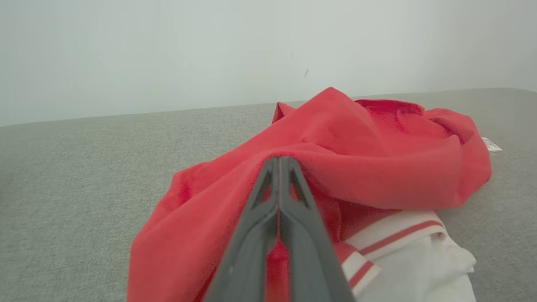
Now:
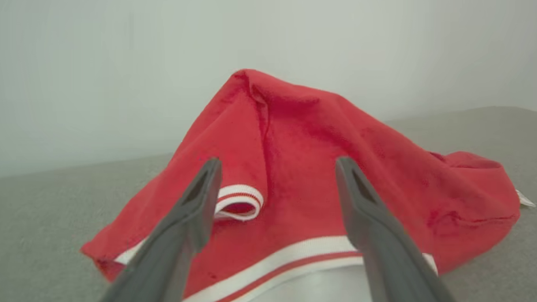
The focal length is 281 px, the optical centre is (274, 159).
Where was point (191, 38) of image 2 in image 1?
[205, 11]
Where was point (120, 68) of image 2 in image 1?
[145, 36]
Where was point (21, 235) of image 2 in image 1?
[62, 150]
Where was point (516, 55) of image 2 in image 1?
[521, 36]
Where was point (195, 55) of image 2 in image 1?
[209, 26]
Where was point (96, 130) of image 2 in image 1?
[123, 91]
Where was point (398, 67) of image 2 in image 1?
[399, 44]
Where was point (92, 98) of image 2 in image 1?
[121, 62]
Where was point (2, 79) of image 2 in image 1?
[48, 43]
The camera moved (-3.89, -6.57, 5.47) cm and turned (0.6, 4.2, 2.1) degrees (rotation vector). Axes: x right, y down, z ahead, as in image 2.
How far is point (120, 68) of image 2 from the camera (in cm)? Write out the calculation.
Same point in image 1: (145, 36)
Lens distortion: small
Corrected for the turn = (145, 36) rotated by (-0.6, -4.2, -2.1) degrees = (115, 40)
Parallax in y = 40 - 68 = -28 px
Pixels from centre = 40 - 159 = -119 px
Depth = (focal length * move down - pixels from centre * move ahead) / parallax = (281 * (-6.57) - (-119) * 5.47) / (-28) = (-1846.17 - (-650.93)) / (-28) = -1195.24 / (-28) = 42.7 cm
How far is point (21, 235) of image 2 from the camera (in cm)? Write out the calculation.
Same point in image 1: (62, 150)
Lens distortion: too large to triangulate
Estimated depth: about 23.9 cm
